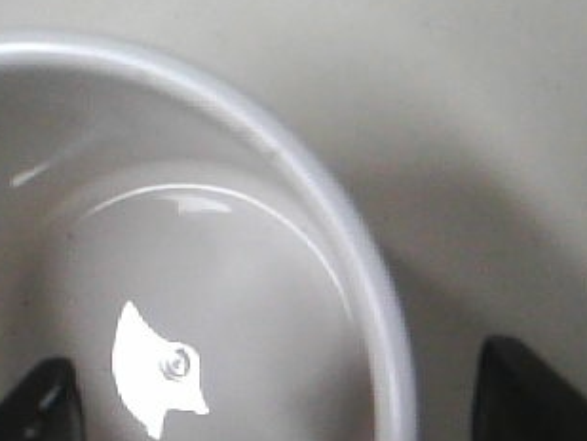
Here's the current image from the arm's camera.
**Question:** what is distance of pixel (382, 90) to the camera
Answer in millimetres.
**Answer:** 198 millimetres

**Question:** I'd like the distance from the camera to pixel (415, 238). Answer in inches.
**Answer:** 7.7 inches

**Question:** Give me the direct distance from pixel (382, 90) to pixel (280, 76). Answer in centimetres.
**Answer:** 2.2 centimetres

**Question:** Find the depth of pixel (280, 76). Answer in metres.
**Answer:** 0.201 metres

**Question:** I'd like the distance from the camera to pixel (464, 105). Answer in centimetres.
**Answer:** 19.6 centimetres

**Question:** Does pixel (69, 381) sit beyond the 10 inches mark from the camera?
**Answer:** no

